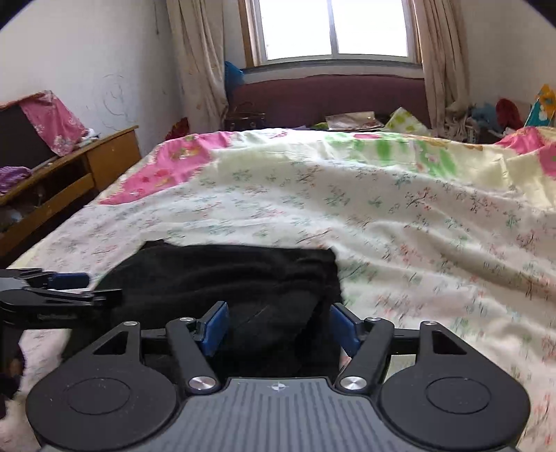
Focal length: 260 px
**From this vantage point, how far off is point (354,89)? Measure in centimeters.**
154.1 centimeters

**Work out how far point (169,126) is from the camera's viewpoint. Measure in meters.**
1.895 meters

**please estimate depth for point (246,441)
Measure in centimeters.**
3.8 centimeters

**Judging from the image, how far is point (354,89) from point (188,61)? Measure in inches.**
51.5 inches

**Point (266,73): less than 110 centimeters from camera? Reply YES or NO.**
NO

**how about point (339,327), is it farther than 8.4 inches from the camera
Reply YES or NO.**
NO

